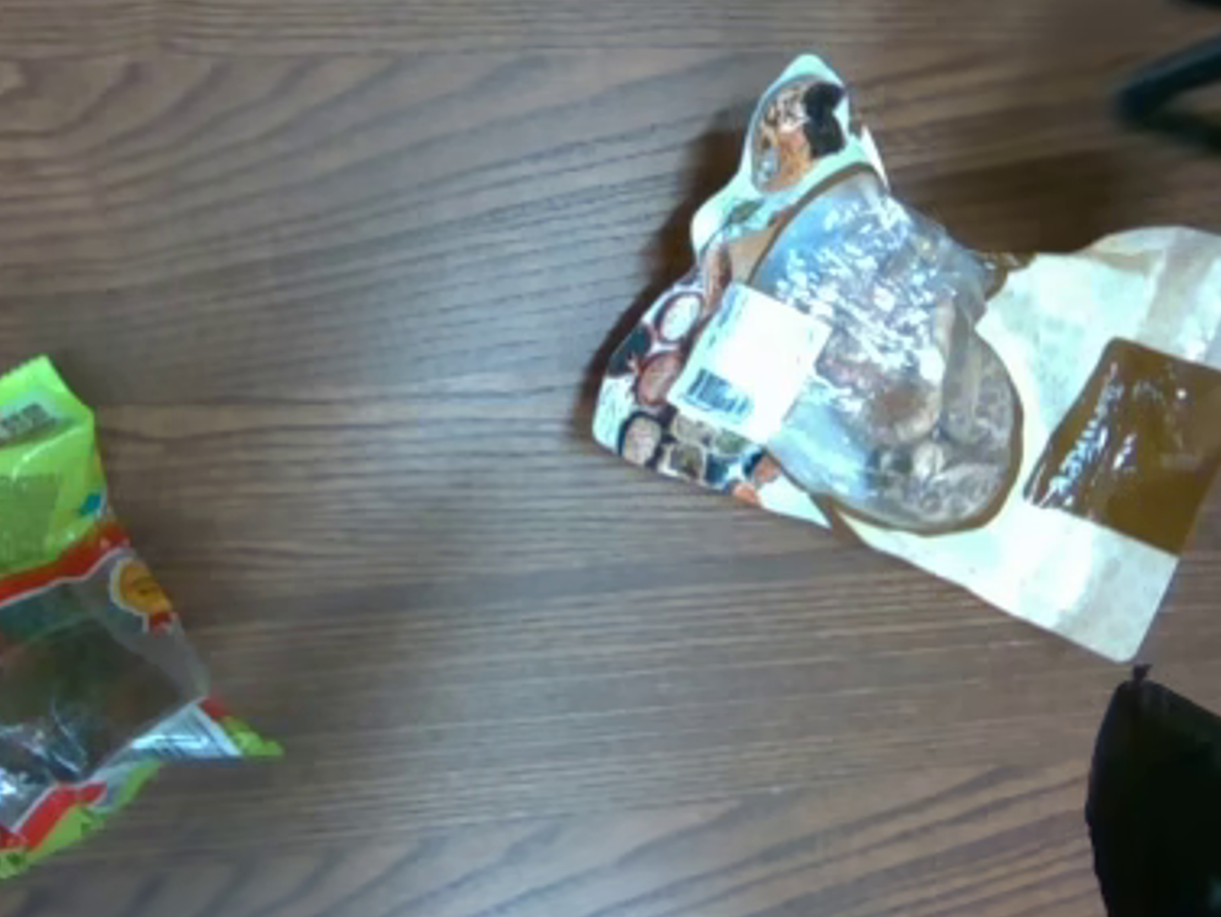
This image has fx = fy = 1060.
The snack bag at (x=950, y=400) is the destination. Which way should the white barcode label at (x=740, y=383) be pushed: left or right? right
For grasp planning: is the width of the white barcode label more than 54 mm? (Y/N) N
